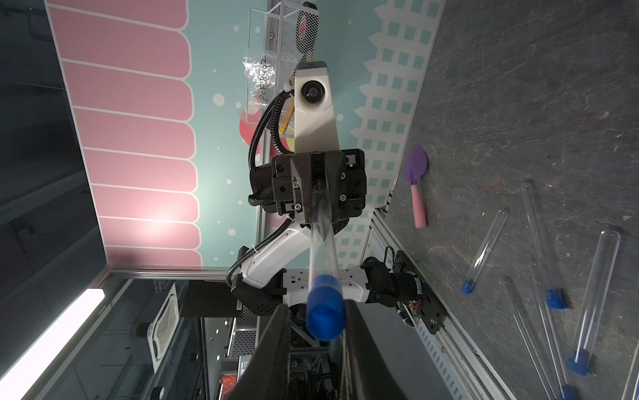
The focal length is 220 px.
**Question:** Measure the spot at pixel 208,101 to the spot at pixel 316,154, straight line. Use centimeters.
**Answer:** 55

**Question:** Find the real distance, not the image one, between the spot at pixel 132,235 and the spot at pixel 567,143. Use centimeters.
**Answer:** 107

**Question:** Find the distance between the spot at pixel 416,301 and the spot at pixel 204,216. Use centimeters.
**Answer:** 69

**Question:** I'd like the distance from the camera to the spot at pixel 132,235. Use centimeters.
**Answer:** 75

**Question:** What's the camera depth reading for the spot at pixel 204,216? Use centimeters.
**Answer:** 76

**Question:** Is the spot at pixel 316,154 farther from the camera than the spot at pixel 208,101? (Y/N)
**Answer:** N

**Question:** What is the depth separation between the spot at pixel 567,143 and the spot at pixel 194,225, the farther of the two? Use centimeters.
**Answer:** 47

